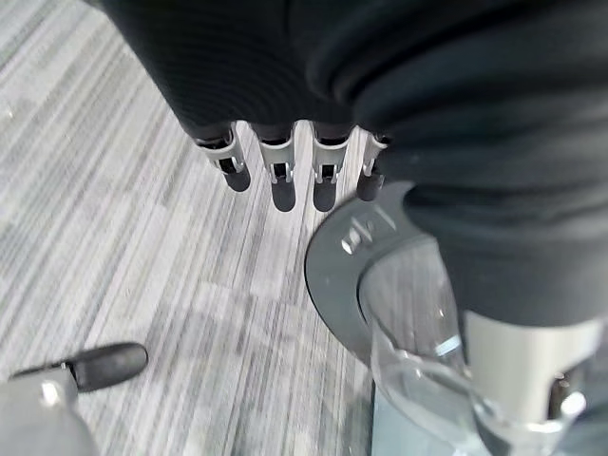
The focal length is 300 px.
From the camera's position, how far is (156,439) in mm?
520

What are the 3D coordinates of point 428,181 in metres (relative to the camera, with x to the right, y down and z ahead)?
(0.026, -0.014, 0.065)

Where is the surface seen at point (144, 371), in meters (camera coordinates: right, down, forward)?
(-0.301, 0.227, 0.537)

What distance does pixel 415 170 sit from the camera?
2.55 inches

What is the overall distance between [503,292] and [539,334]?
0.014m

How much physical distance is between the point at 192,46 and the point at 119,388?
620 millimetres

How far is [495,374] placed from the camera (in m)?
0.081

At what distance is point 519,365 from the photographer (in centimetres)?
7.5

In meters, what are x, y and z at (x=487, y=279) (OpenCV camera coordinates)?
(0.040, 0.008, 0.068)

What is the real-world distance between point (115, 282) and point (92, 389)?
0.589ft

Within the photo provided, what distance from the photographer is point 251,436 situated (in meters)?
0.599

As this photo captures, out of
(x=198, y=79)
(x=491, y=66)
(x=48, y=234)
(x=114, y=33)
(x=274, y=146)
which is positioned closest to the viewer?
(x=491, y=66)

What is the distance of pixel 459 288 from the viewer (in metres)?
0.076

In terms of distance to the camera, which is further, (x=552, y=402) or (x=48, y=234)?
(x=48, y=234)

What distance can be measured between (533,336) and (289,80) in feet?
0.268

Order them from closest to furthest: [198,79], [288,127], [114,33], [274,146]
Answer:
1. [198,79]
2. [288,127]
3. [274,146]
4. [114,33]

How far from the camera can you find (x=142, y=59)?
65 mm

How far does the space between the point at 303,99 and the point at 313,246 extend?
30.6 centimetres

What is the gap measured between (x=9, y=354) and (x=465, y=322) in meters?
0.650

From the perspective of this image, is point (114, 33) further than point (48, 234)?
Yes

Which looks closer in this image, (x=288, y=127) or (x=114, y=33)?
(x=288, y=127)

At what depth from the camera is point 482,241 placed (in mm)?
63

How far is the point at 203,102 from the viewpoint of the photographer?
7.6 cm
